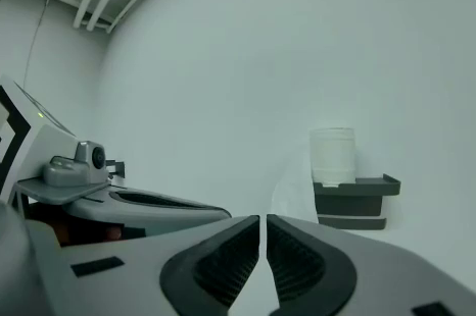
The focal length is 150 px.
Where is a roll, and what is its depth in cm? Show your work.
Pixel: (332, 157)
Endpoints: (332, 127), (332, 187)
Apparent size = 187 - 127 = 60 px
Real size: about 10.1 cm
Depth = focal length * real size / apparent size = 150 * 10.1 / 60 = 25.2 cm
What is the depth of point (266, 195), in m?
0.383
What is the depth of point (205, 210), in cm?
10.0
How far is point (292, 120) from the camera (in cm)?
36.9
